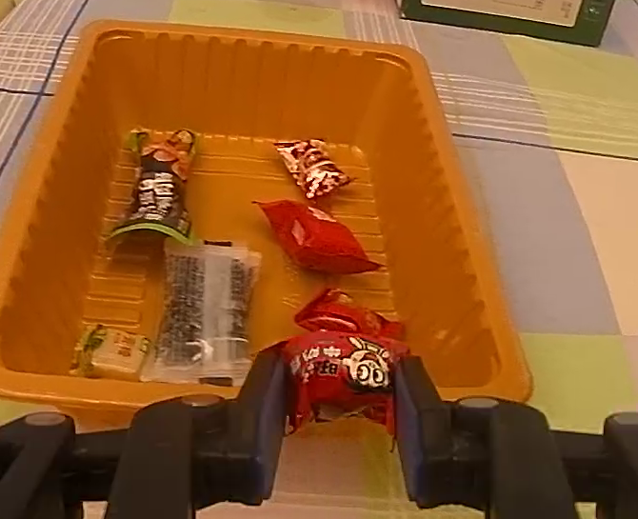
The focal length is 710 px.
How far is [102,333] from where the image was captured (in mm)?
317

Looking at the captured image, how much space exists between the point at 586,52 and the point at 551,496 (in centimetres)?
63.2

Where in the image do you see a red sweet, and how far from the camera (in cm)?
(347, 365), 14.8 cm

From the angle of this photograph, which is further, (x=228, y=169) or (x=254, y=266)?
(x=228, y=169)

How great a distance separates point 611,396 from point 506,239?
0.122 metres

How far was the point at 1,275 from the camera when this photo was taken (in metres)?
0.265

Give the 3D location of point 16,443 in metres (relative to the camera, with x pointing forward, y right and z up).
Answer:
(0.089, -0.041, -0.026)

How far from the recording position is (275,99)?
1.463 ft

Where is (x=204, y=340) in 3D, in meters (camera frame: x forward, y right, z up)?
(0.311, -0.051, -0.036)

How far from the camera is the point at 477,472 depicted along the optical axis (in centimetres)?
9.7

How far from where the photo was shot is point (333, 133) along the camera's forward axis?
460mm

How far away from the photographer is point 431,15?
24.10 inches

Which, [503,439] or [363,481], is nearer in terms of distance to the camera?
[503,439]

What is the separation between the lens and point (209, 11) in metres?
0.573

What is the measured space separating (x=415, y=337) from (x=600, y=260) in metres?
0.153

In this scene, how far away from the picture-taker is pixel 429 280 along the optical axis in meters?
0.346

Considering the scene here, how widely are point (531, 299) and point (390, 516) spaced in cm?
16.1

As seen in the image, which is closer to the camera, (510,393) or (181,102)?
(510,393)
